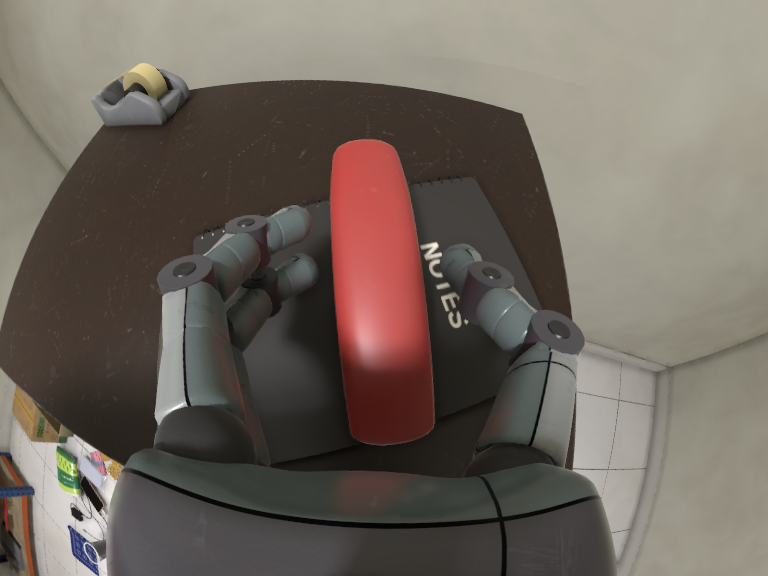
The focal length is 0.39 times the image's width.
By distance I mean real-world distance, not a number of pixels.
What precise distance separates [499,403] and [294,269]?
9.3 centimetres

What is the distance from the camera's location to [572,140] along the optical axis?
1.099 feet

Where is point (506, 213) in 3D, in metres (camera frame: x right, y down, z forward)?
(0.096, -0.059, 0.215)

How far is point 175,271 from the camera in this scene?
67 mm

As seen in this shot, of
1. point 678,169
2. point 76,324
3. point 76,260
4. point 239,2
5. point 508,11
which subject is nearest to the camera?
point 76,324

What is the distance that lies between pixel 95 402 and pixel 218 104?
1.028 feet

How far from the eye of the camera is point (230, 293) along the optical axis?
0.082 meters

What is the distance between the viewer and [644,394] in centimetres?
93.0

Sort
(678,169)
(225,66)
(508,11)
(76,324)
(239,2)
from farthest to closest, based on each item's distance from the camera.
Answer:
(225,66) → (678,169) → (239,2) → (508,11) → (76,324)

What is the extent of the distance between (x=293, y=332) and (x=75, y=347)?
0.655 feet

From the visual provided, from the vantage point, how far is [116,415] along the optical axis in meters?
0.131

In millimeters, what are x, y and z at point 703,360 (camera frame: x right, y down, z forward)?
(1353, 307, 700)

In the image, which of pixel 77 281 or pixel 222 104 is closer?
pixel 77 281

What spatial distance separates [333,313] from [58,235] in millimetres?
330

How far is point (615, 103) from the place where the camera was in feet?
0.825

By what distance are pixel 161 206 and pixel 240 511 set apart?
25.9 centimetres

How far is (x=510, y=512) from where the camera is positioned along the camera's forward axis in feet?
0.092

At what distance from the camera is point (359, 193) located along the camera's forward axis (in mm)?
120

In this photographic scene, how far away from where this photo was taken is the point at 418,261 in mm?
117

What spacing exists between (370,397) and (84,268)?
27.5 cm

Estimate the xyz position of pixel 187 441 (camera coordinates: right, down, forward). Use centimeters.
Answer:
(-3.0, 2.3, 3.4)

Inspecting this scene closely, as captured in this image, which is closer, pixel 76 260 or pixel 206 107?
pixel 76 260
